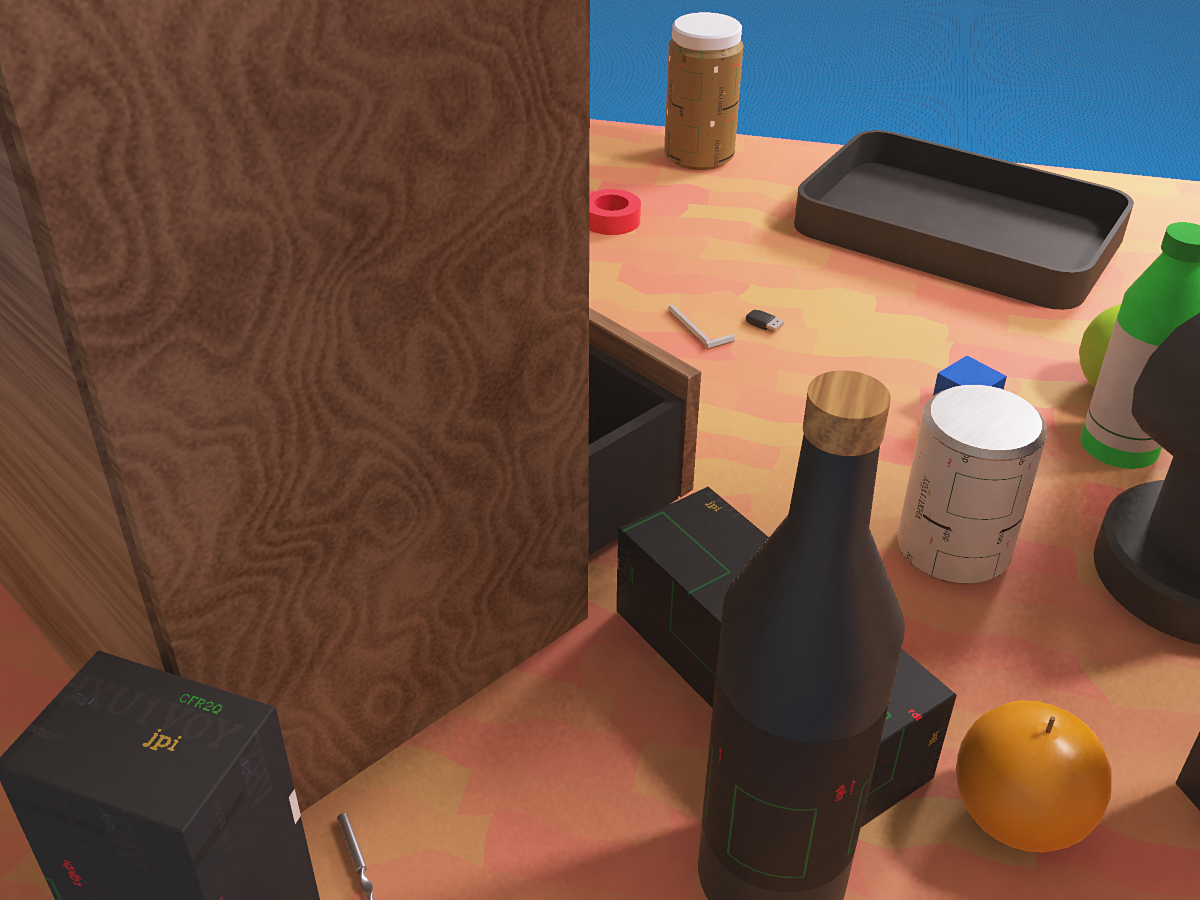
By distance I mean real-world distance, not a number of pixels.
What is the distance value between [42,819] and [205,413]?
0.584ft

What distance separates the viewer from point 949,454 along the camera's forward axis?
2.474 ft

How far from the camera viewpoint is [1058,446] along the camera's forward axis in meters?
0.925

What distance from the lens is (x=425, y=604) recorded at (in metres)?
0.664

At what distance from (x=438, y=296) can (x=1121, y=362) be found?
523 mm

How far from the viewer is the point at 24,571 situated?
72.2 centimetres

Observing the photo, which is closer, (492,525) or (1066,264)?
(492,525)

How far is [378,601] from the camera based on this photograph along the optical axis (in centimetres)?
63.6

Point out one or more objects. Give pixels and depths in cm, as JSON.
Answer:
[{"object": "plug", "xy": [764, 320], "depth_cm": 104.0}, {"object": "tray", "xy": [968, 214], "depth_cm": 119.7}]

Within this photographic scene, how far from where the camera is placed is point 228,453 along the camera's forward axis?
52.4 cm

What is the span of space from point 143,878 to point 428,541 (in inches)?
8.12

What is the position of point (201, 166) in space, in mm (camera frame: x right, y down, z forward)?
(-143, -102, 454)

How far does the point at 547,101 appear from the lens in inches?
21.97

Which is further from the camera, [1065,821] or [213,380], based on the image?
[1065,821]

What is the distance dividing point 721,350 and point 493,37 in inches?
20.72

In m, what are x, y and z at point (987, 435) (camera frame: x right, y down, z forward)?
(0.231, -0.009, 0.754)

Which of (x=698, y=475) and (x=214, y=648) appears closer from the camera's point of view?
(x=214, y=648)

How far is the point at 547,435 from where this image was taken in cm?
67.0
